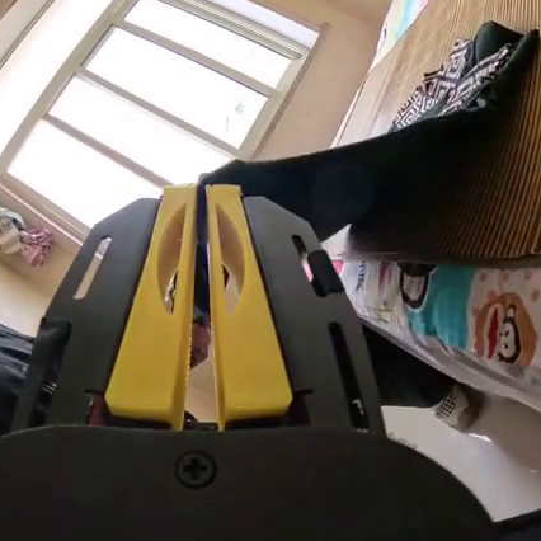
The estimated depth of the surface at 90,43 from the camera is 6.7 ft.
The estimated depth of the surface at 177,89 from the camera is 7.2 ft.
The estimated depth of the surface at 159,154 from the camera is 7.1 ft.
The estimated depth of the surface at 113,32 from the camera is 7.0 ft.
The estimated depth of the surface at 65,206 from the camera is 6.9 ft.
The estimated depth of the surface at 117,165 from the camera is 7.1 ft.
Measured in 3D, the distance from the surface at 177,89 to the surface at 65,206 is 3.7 ft.
